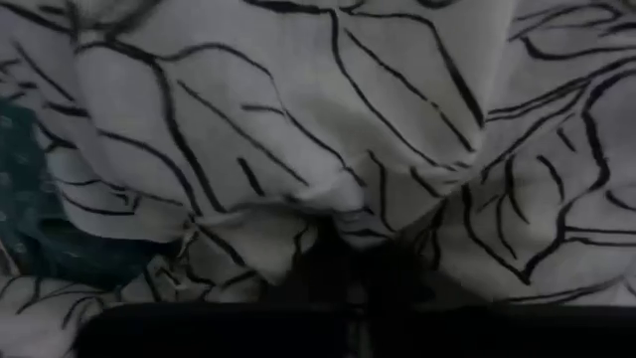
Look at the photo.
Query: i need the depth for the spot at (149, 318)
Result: 34 mm.
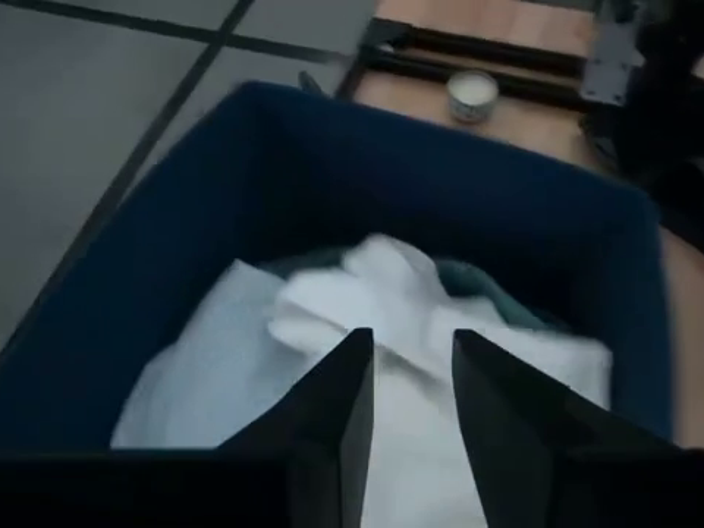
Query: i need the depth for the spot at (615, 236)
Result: 281 mm.
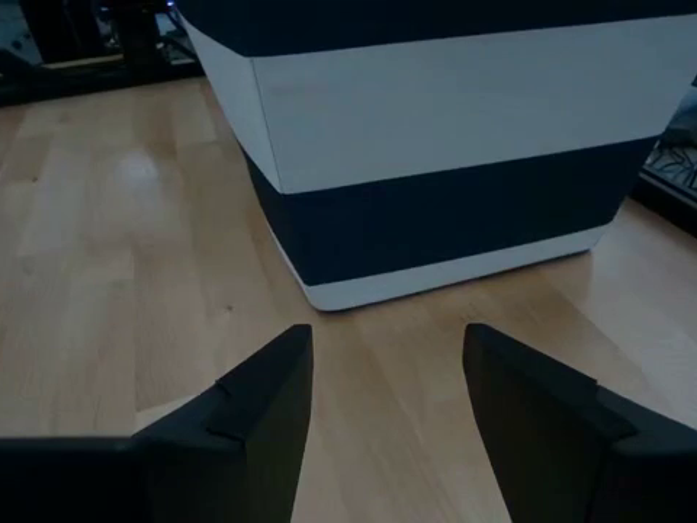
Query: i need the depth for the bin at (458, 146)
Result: 236 mm.
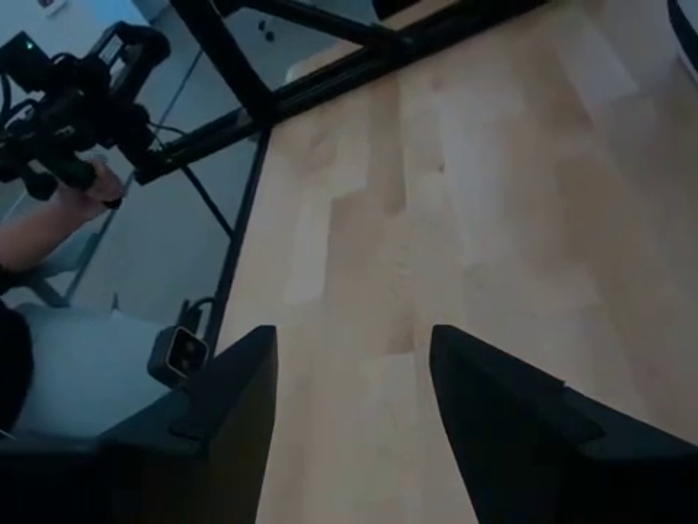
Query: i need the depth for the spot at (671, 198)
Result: 361 mm.
